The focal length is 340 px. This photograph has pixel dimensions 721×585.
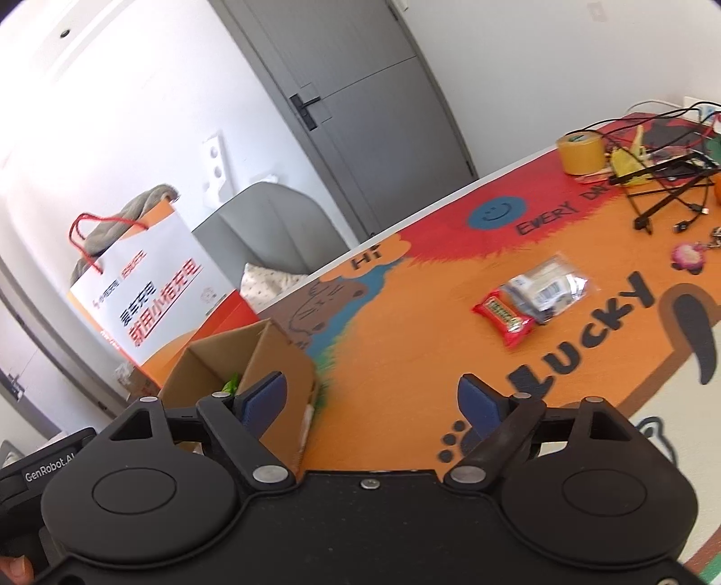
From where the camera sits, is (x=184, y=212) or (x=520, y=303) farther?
(x=184, y=212)

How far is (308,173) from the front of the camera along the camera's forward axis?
180.7cm

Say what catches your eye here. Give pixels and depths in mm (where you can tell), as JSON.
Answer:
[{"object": "box", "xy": [275, 360], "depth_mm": 297}, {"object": "red snack packet", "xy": [504, 317], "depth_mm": 286}, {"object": "clear silver packet", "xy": [547, 288]}, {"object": "pink keychain", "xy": [687, 256]}]

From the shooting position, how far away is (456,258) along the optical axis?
425mm

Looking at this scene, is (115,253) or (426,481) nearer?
(426,481)

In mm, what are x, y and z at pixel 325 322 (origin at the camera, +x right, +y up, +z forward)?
(-62, -35, 462)

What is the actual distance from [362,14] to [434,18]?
0.486 m

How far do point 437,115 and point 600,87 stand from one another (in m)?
1.263

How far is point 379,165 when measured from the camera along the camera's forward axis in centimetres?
185.6

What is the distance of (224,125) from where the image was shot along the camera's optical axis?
1.569 m

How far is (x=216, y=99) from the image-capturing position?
4.871ft

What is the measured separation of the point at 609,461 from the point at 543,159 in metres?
0.609

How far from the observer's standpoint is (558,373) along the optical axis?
0.236 meters

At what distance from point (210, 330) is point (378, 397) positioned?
1.015 feet

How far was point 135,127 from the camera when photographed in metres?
1.424

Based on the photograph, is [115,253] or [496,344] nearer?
[496,344]

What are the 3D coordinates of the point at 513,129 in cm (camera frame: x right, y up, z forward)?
(61.9, 72.4, 122.9)

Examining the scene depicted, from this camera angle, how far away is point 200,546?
35mm
